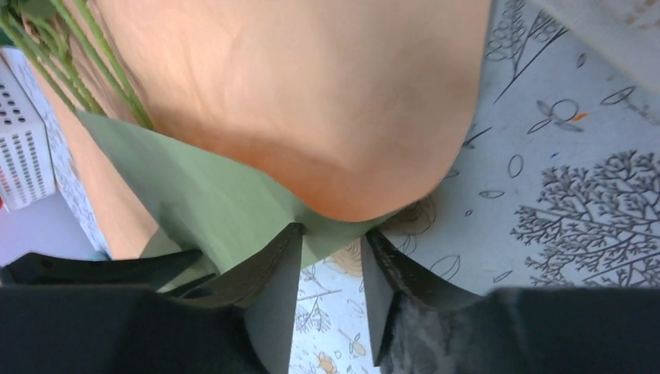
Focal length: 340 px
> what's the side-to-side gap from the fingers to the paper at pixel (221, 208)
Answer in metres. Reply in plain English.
Centering the tool tip on the paper at pixel (221, 208) calls for a sideways translation of 0.065 m left.
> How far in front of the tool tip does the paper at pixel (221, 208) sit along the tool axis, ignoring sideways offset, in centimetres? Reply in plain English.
The forward offset of the paper at pixel (221, 208) from the gripper's fingertips along the gripper's axis is 3.8 cm.
